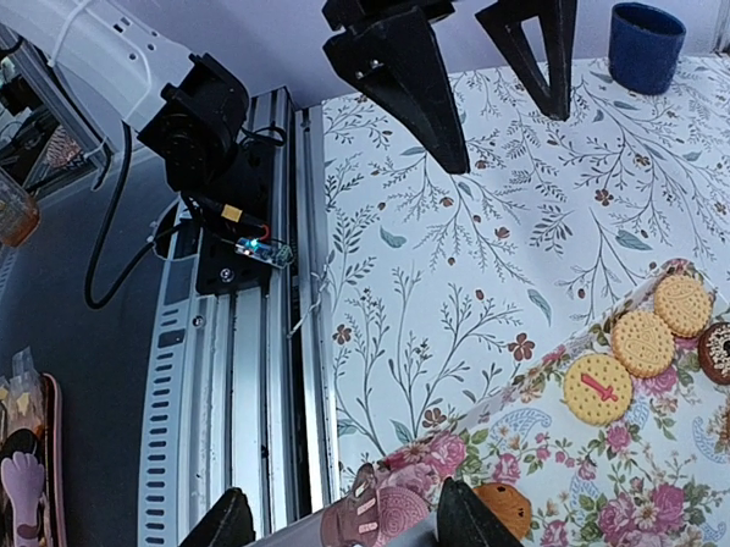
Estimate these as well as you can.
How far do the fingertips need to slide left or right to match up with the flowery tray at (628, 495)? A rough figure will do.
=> 17 centimetres right, more or less.
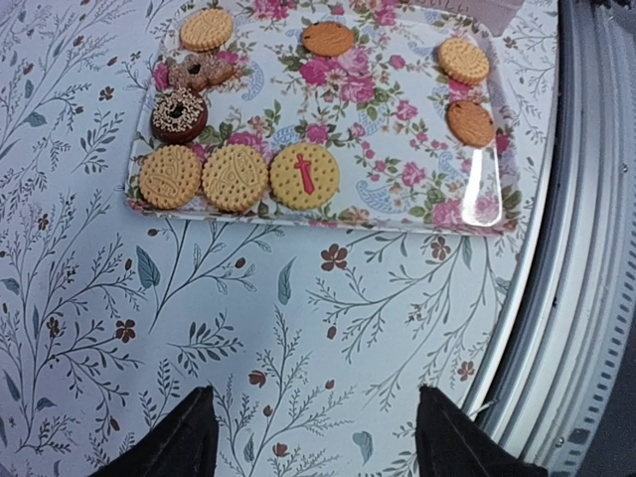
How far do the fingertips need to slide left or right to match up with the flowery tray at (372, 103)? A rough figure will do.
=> 4 centimetres right, more or less.
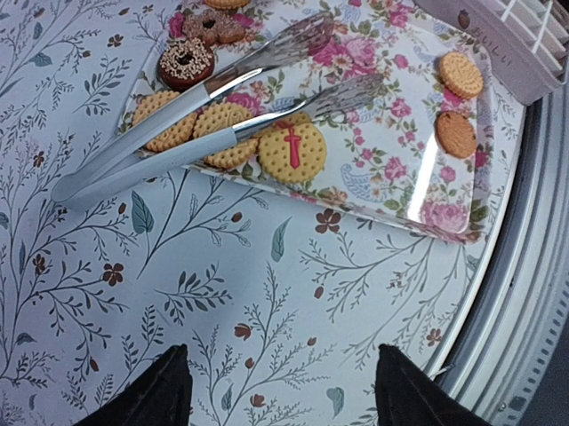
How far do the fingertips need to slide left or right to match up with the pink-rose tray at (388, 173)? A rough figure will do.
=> 8 centimetres right, more or less.
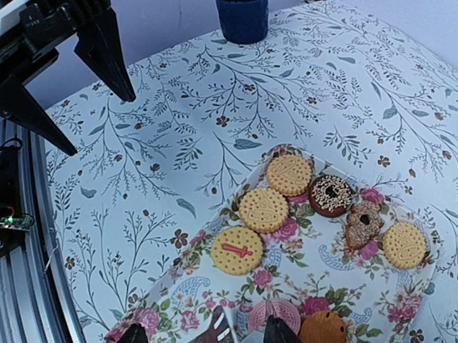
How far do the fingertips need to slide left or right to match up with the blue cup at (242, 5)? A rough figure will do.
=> 6 centimetres right, more or less.
